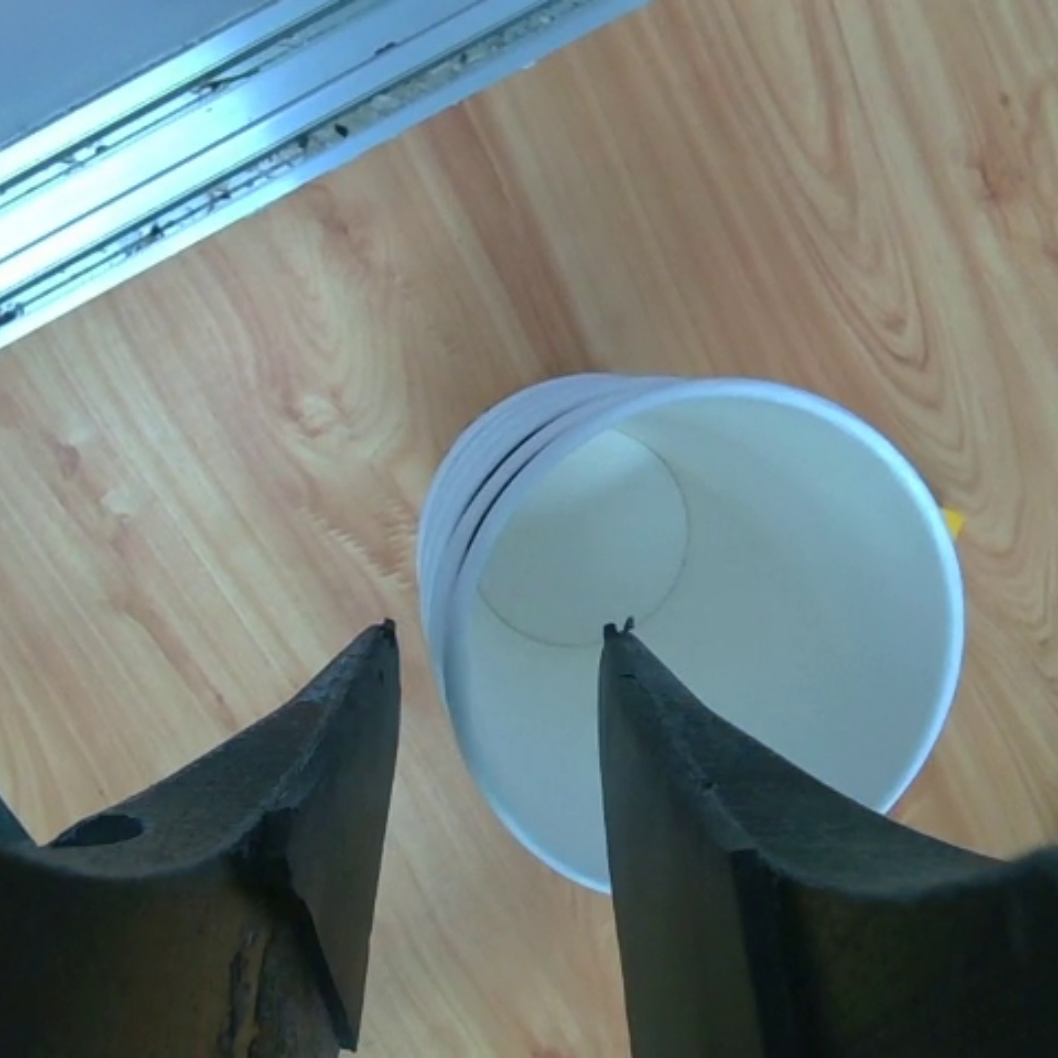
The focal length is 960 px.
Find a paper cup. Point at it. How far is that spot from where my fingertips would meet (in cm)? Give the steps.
Where the fingertips would meet: at (497, 649), depth ~ 14.9 cm
Paper cup: at (693, 505), depth ~ 25.0 cm
Ahead = object depth - fingertip depth = 25.0 - 14.9 = 10.1 cm
Right of the fingertips ~ 5.0 cm
Down from the fingertips ~ -2.6 cm
Total distance = sqrt(ahead**2 + right**2 + down**2) = sqrt(10.1**2 + 5.0**2 + (-2.6)**2) = 11.6 cm
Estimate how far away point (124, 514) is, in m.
0.327
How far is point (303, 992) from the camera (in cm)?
7.1
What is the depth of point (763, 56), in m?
0.327
